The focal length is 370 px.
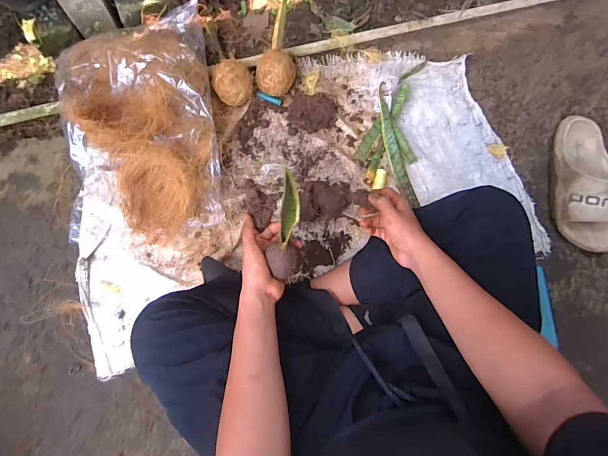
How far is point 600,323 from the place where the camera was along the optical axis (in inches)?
32.28

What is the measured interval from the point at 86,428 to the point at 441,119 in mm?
953

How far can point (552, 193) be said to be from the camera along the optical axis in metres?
0.836

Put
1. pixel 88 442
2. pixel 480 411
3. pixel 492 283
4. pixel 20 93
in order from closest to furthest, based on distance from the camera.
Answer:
pixel 480 411
pixel 492 283
pixel 88 442
pixel 20 93

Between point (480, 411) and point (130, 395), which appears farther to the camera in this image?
point (130, 395)

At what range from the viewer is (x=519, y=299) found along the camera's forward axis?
22.82 inches

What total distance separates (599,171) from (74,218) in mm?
1088

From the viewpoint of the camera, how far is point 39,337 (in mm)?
676

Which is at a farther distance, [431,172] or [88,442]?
[431,172]

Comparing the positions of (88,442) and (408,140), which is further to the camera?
(408,140)

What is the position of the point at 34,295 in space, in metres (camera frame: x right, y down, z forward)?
(-0.518, 0.129, 0.687)

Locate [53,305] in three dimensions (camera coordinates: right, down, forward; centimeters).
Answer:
(-47.7, 14.7, 68.5)

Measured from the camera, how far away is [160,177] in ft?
2.394

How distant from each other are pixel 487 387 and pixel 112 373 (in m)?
0.624

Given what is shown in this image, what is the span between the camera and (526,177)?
84.6 cm

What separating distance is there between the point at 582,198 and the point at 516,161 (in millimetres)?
145

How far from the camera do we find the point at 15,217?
0.710 meters

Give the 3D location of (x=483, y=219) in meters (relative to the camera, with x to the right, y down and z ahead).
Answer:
(0.283, -0.013, 0.605)

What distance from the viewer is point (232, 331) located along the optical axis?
0.506 meters

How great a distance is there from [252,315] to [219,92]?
48.6 cm

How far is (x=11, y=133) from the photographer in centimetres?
74.5

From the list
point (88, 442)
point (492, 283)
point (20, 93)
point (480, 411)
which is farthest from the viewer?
point (20, 93)

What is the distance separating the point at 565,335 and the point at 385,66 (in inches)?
27.29
